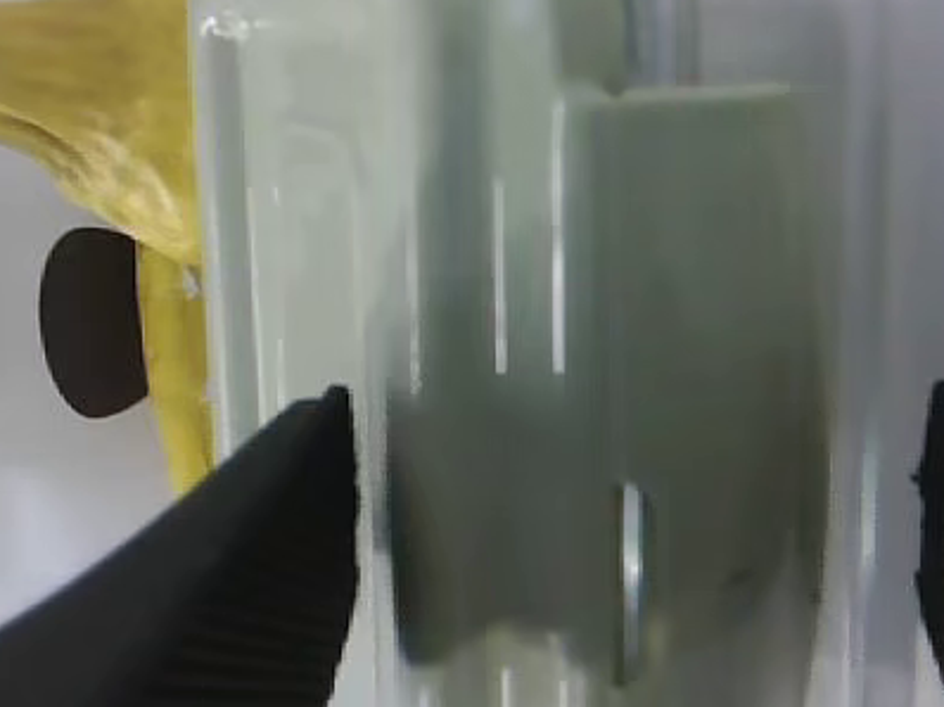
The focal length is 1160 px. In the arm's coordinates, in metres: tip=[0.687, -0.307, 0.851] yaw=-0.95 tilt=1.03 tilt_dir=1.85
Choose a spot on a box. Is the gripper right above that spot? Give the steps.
Box: at (568, 383)
Spot straight below the gripper: (632, 464)
Error right in the picture ≈ 0.017 m, after correcting for the viewing angle (in raw pixels, the point is left of the landing spot)
Error up in the picture ≈ 0.015 m
Picture right, in the arm's axes = (cos(yaw), sin(yaw)) = (cos(-0.95), sin(-0.95)) = (0.582, -0.813)
Picture up, in the arm's axes = (-sin(yaw), cos(yaw)) = (0.813, 0.582)
Move = error right × picture right + error up × picture up = 0.017 × (0.582, -0.813) + 0.015 × (0.813, 0.582) = (0.022, -0.005) m
New position = tip + move = (0.687, -0.307) + (0.022, -0.005) = (0.709, -0.312) m
Distance to move = √(0.022² + (-0.005)²) = 0.023 m
Lined up (within 0.02 m)? 0.023 ≥ 0.02, so no
